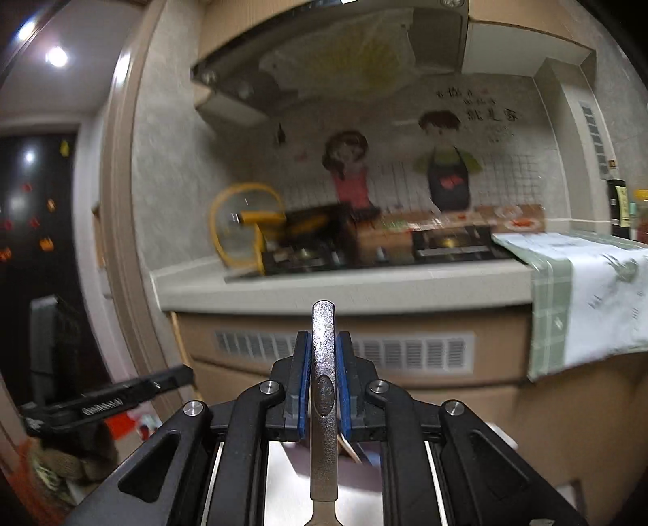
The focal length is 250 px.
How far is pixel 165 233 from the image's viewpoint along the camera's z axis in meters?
0.661

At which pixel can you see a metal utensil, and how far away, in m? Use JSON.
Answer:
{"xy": [322, 359], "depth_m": 0.110}

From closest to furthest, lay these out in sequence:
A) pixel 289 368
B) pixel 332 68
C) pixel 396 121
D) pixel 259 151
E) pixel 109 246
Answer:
1. pixel 289 368
2. pixel 109 246
3. pixel 332 68
4. pixel 396 121
5. pixel 259 151

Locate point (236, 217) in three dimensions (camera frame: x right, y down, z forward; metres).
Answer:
(-0.174, -0.115, 0.475)

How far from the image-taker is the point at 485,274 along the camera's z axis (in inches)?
11.83

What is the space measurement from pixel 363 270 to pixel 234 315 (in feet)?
0.997

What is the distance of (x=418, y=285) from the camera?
344 millimetres

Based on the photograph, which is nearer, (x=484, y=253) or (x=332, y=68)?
(x=484, y=253)

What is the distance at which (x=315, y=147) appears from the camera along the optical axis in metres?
0.948

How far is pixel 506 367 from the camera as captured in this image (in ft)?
1.068

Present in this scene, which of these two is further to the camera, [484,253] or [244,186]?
[244,186]

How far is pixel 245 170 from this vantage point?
102.7 centimetres

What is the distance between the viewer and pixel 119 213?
1.639 feet

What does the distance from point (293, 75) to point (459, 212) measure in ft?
2.586

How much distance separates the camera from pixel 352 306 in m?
0.391

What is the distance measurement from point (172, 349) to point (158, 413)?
277 millimetres

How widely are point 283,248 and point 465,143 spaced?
0.765 m

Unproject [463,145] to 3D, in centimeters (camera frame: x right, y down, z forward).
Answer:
(52.1, -48.1, 72.6)
